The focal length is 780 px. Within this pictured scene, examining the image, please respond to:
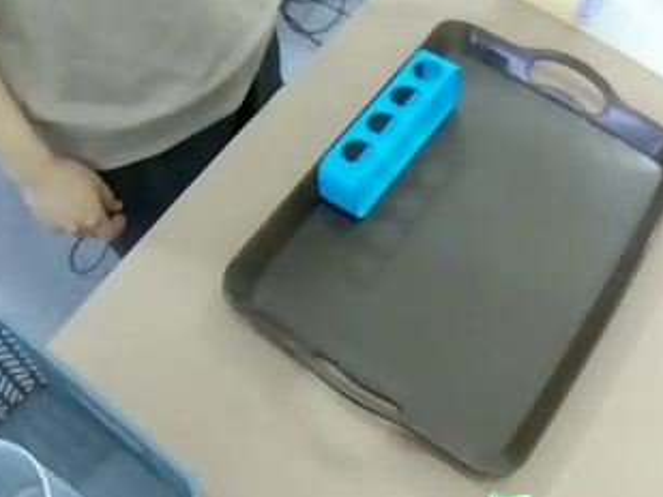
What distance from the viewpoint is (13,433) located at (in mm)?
596

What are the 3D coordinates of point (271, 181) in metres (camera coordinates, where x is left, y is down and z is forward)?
(0.055, -0.063, 0.722)

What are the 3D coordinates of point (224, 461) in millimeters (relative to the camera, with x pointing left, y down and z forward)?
(82, 168, 595)

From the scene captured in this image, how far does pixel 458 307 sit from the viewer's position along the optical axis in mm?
653

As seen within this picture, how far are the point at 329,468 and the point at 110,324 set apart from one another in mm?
227

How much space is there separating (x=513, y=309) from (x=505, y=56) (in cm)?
27.7

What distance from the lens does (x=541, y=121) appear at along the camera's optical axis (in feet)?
2.459

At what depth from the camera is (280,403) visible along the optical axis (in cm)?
61.7

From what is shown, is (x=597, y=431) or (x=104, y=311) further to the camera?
(x=104, y=311)

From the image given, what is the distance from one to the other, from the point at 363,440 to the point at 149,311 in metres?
0.215

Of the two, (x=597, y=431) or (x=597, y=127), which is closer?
(x=597, y=431)

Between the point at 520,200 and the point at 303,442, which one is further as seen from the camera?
the point at 520,200

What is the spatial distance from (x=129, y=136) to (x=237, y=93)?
139mm

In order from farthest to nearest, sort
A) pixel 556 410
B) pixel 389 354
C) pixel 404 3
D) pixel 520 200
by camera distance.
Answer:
1. pixel 404 3
2. pixel 520 200
3. pixel 389 354
4. pixel 556 410

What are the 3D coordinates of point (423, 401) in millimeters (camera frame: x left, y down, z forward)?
(-75, 121, 614)

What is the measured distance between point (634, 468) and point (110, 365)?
444mm

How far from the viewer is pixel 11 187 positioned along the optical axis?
1.844m

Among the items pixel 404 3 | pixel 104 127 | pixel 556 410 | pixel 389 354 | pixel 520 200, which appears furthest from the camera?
pixel 404 3

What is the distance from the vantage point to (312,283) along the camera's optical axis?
0.666 m

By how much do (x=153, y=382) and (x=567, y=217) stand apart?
0.395 metres

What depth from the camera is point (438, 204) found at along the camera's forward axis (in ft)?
2.305

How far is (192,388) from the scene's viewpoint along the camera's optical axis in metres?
0.624

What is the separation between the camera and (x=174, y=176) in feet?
2.980
